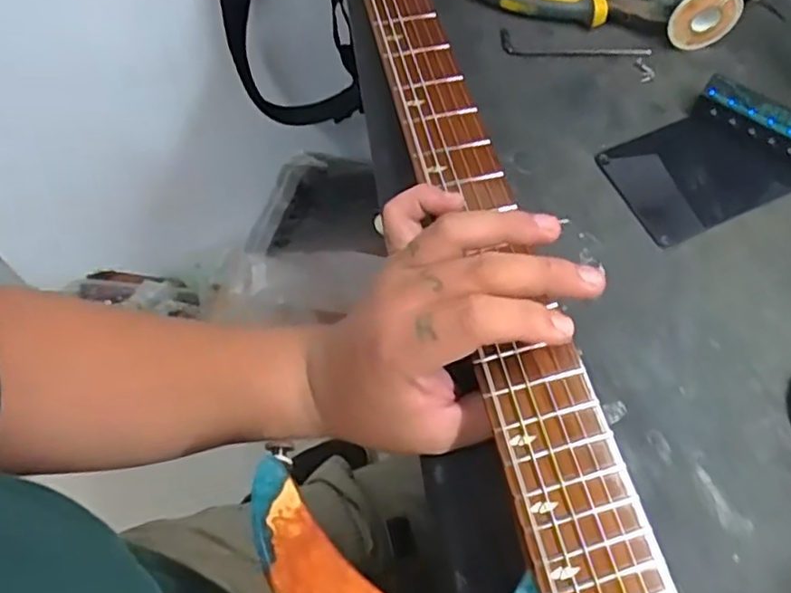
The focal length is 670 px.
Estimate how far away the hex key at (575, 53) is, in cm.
50.0
